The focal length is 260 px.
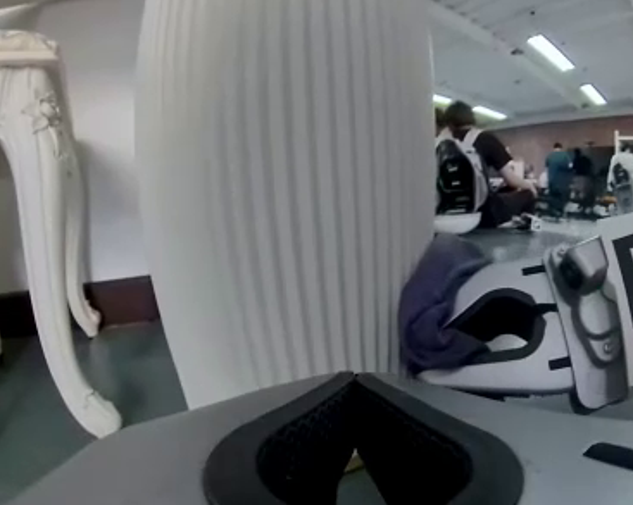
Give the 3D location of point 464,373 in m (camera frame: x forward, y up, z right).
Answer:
(0.138, -0.076, 0.090)

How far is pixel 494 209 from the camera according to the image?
1367mm

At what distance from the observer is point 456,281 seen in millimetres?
176

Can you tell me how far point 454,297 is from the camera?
0.172m

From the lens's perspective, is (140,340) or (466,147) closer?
(140,340)

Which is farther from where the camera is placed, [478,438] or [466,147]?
[466,147]

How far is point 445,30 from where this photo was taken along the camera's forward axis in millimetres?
2520

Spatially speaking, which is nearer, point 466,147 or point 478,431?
point 478,431

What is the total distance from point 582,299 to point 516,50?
472.2 centimetres

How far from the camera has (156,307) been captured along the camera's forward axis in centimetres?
53.5

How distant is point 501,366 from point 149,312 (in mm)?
629

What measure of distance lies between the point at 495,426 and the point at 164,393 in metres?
0.398

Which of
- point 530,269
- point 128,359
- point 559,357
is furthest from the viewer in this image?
point 128,359

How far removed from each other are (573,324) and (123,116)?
71.4 centimetres

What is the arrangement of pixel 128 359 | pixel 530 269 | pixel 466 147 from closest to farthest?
pixel 530 269 < pixel 128 359 < pixel 466 147

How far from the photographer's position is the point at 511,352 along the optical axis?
125mm

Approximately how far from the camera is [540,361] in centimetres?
11.1

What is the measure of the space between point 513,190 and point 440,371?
1.788 meters

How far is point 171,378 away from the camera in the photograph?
13.82 inches

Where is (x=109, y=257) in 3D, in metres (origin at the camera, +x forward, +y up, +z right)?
(0.486, -0.013, -0.438)

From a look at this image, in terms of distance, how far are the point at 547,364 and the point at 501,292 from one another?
55 millimetres

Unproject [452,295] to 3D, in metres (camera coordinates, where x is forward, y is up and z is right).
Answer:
(0.172, -0.032, 0.098)

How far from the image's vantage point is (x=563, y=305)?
0.111 meters
